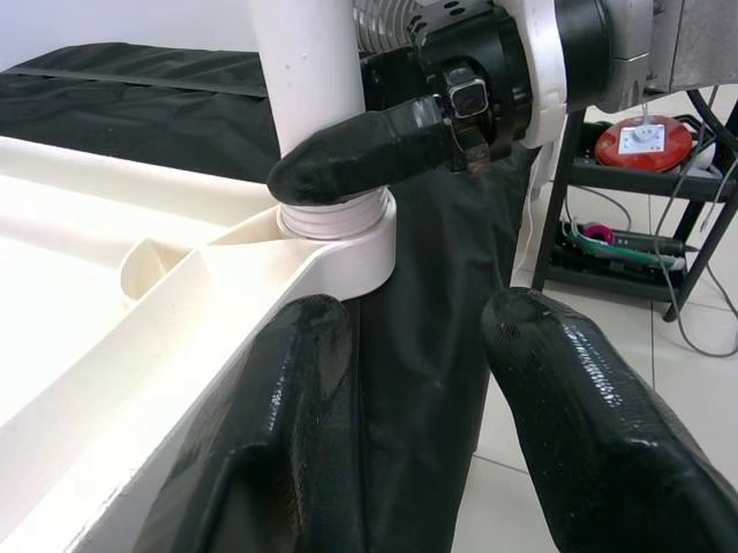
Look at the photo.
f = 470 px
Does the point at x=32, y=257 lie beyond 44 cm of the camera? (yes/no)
no
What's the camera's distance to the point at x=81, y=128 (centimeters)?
39.0 cm
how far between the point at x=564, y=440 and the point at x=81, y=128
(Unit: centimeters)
44.5 cm
